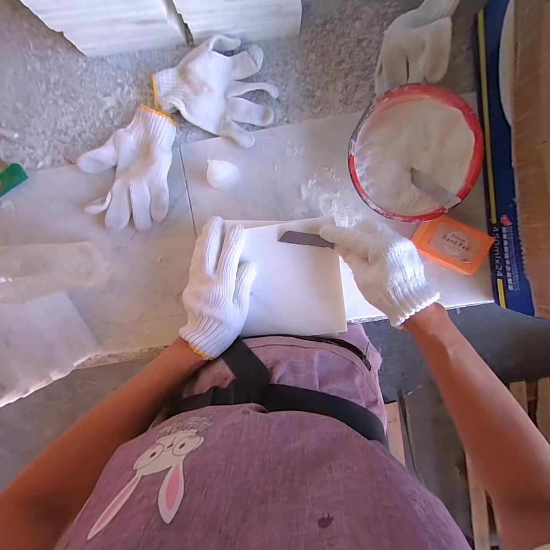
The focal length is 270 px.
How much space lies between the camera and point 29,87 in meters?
0.408

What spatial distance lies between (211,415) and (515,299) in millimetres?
418

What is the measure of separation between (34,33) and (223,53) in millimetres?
286

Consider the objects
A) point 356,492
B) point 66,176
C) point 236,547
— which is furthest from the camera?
point 66,176

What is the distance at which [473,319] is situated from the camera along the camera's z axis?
118.4cm

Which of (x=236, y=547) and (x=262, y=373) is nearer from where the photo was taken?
(x=236, y=547)

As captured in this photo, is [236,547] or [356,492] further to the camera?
[356,492]

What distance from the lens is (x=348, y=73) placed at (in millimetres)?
392

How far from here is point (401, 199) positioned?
0.375 meters

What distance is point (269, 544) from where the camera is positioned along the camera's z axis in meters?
0.130

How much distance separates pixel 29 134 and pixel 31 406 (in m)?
1.663

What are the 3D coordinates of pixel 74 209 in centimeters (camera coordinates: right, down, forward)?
(-30.9, -10.1, 41.6)

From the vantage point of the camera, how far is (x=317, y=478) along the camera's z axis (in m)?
0.170

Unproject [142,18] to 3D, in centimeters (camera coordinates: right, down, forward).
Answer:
(-16.8, -32.6, 34.3)

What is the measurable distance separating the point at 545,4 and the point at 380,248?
0.944 feet

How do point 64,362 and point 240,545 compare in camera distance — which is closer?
point 240,545

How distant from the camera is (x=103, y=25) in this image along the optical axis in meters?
0.349

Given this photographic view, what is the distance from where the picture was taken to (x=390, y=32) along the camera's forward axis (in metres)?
0.346

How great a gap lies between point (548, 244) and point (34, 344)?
65.7 cm

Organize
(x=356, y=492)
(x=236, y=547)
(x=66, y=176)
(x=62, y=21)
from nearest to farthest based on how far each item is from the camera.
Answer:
1. (x=236, y=547)
2. (x=356, y=492)
3. (x=62, y=21)
4. (x=66, y=176)

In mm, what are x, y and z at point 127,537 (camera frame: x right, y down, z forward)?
(-71, 127, 130)

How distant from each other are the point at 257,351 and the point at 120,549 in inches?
8.00

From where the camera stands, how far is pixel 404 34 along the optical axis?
1.115 ft
